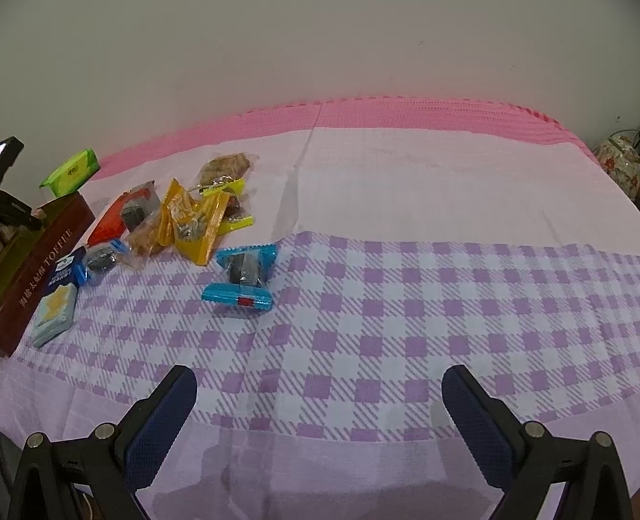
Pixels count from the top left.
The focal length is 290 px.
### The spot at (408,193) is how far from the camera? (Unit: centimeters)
Estimated at 25.6 cm.

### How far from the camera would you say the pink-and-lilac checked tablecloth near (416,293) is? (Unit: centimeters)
Estimated at 17.7 cm.

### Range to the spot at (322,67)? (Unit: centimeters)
Somewhere near 44.9 cm.

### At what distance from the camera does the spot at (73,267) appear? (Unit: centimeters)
That's 22.7 cm.

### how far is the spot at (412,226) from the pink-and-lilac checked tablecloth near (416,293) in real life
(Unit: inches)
Around 2.6 in, point to point.

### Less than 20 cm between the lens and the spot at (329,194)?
Nope.

